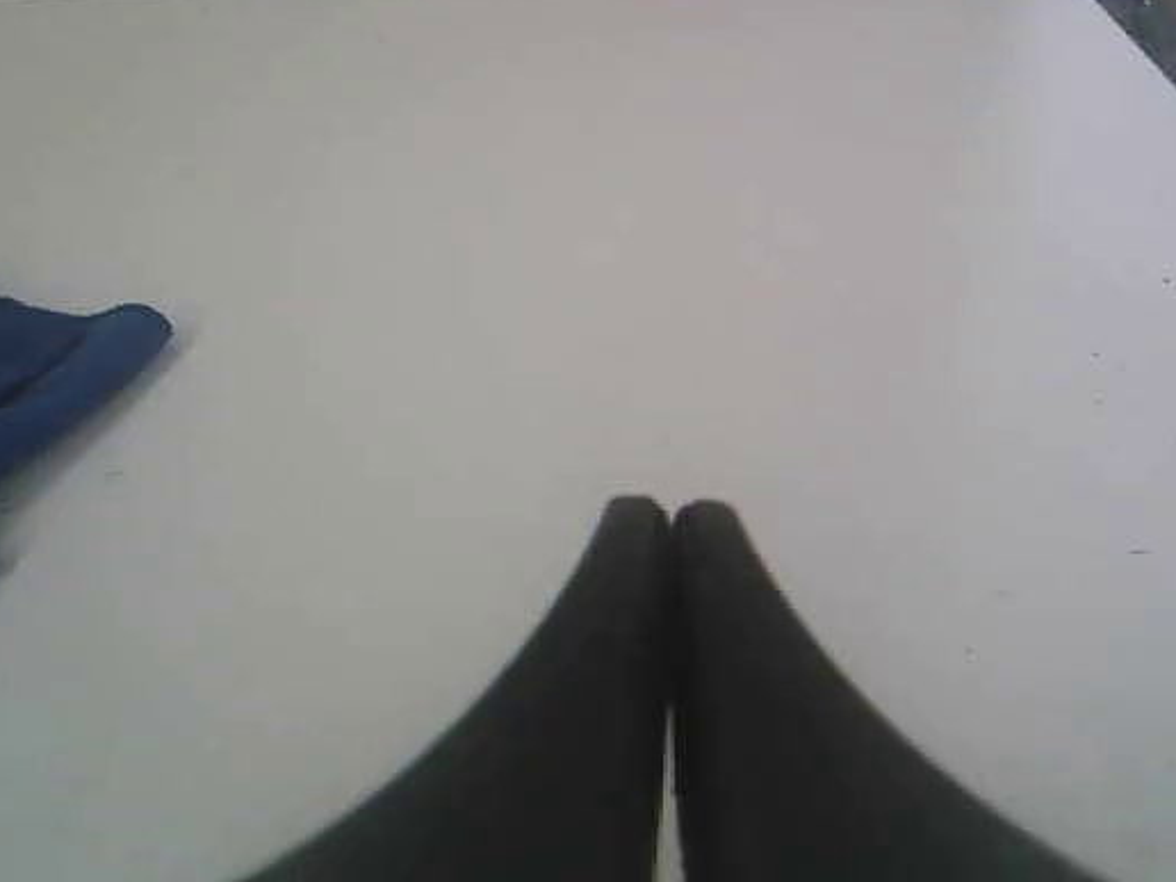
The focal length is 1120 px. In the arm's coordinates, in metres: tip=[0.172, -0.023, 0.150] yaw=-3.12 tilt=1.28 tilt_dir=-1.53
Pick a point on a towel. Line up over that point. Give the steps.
Towel: pixel (33, 381)
Spot straight below the gripper: below the picture
Offset right in the picture: about -0.220 m
Offset up in the picture: about 0.208 m
Picture right, in the arm's axes = (cos(yaw), sin(yaw)) = (cos(-3.12), sin(-3.12)) = (-1.000, -0.022)
Picture up, in the arm's axes = (-sin(yaw), cos(yaw)) = (0.022, -1.000)
Move = offset right * picture right + offset up * picture up = -0.220 * (-1.000, -0.022) + 0.208 * (0.022, -1.000) = (0.225, -0.203) m
New position = tip + move = (0.172, -0.023) + (0.225, -0.203) = (0.397, -0.226) m
Length of the move = sqrt(0.225^2 + (-0.203)^2) = 0.303 m
Lined up before the move (within 0.02 m)? 0.303 >= 0.02, so no
